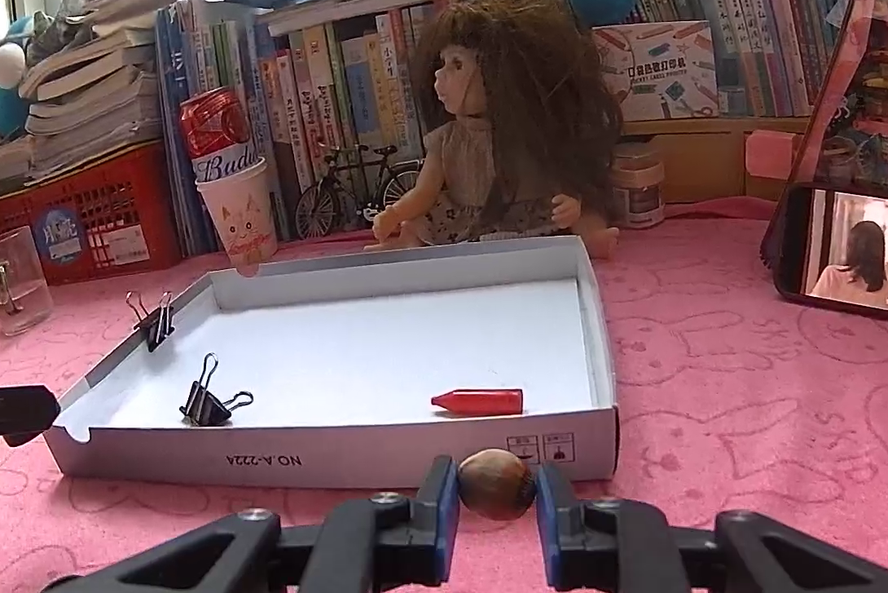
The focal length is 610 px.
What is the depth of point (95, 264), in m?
0.646
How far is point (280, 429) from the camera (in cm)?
24.1
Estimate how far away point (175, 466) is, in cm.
25.7
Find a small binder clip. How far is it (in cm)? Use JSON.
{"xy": [201, 409], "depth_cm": 30.2}
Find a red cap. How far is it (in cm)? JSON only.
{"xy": [463, 400], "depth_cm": 29.4}
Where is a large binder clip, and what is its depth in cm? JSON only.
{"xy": [156, 324], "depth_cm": 37.6}
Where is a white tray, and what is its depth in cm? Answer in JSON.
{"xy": [341, 349], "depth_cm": 37.7}
